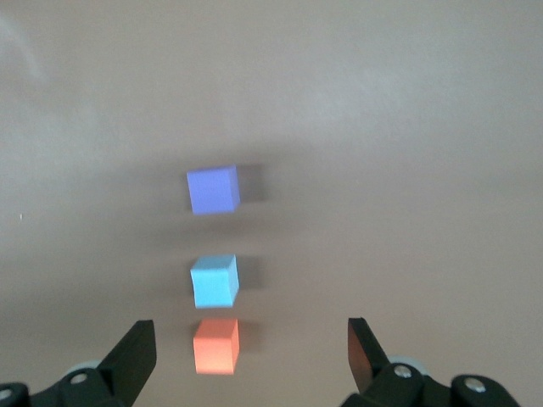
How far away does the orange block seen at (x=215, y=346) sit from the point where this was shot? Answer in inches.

Around 20.6 in.

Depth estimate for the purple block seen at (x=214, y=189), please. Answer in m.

I'd say 0.459 m.

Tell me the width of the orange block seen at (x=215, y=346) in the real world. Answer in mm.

Roughly 78 mm.

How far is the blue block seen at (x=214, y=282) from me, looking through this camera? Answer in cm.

The depth is 49.8 cm.

